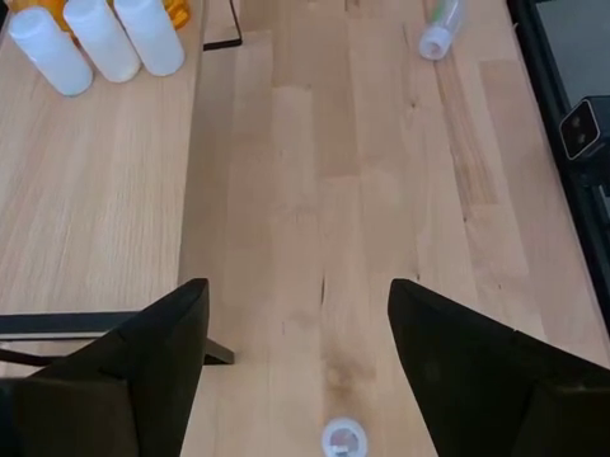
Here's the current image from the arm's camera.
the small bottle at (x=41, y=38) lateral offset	Left 7 in.
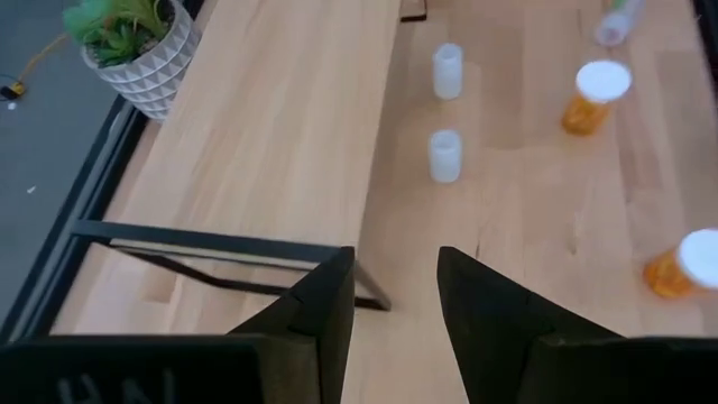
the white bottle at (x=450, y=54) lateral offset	Right 3 in.
